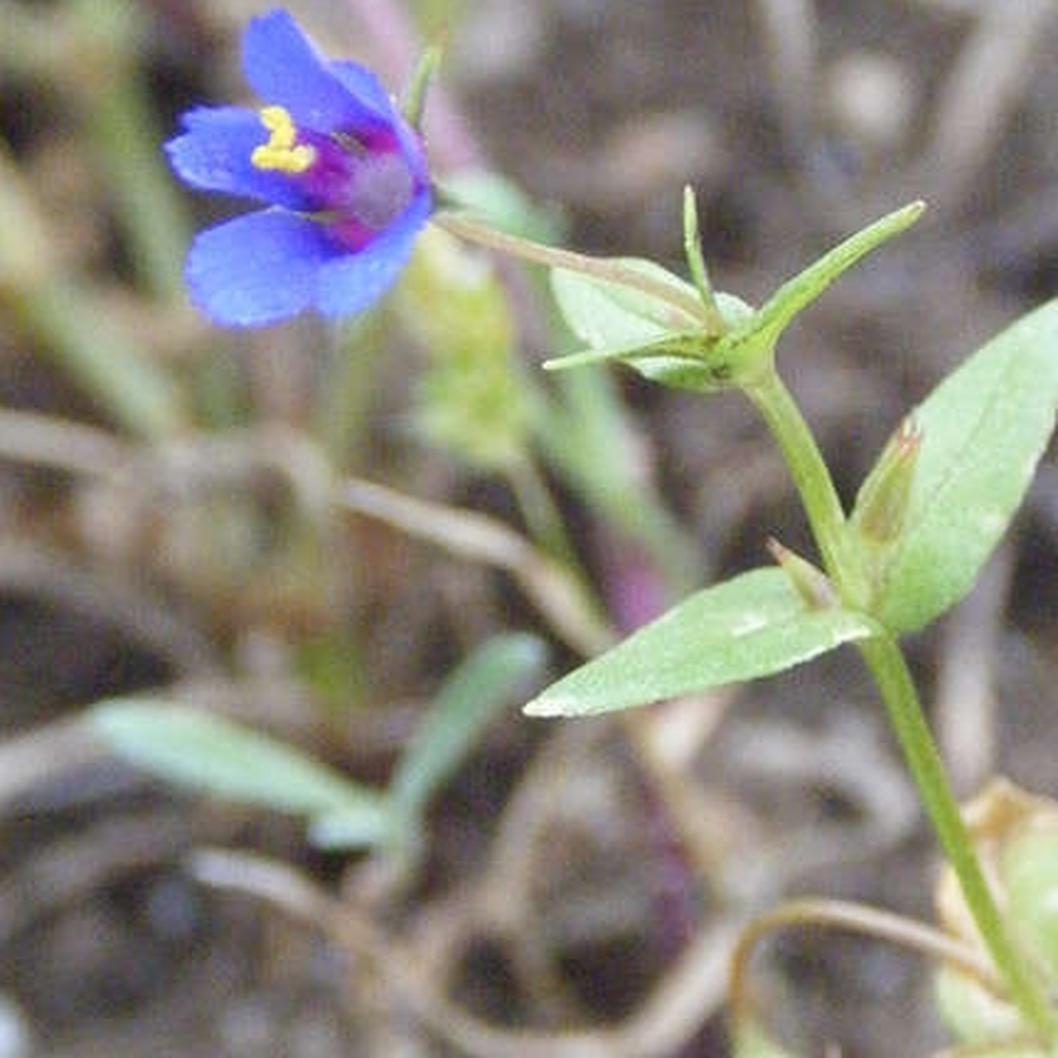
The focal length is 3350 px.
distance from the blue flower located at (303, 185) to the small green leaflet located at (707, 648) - 1 inch
